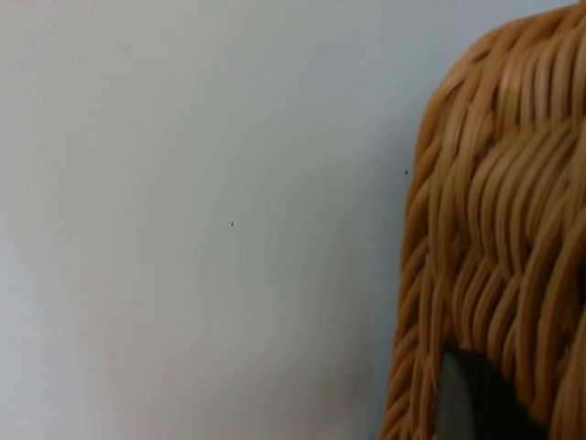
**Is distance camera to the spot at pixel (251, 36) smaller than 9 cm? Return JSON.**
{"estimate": false}

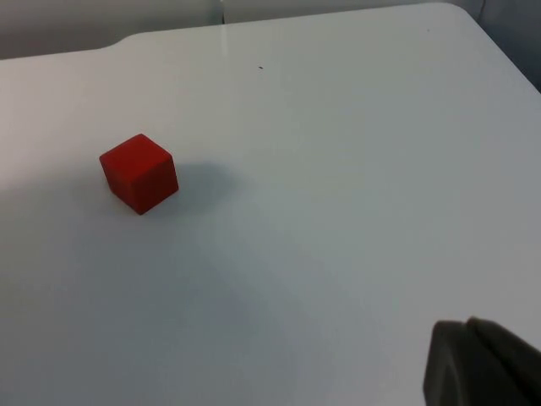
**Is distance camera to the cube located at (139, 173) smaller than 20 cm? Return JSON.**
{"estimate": false}

